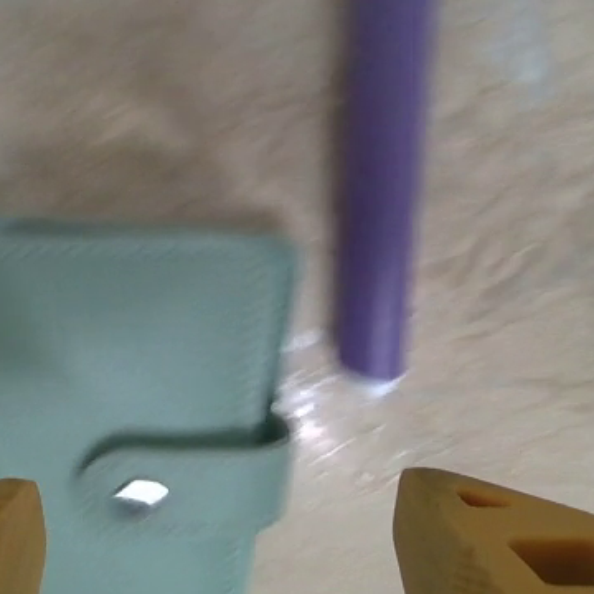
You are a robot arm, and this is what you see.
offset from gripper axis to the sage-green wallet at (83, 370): Left by 25mm, up by 1mm.
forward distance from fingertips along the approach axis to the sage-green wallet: 31mm.
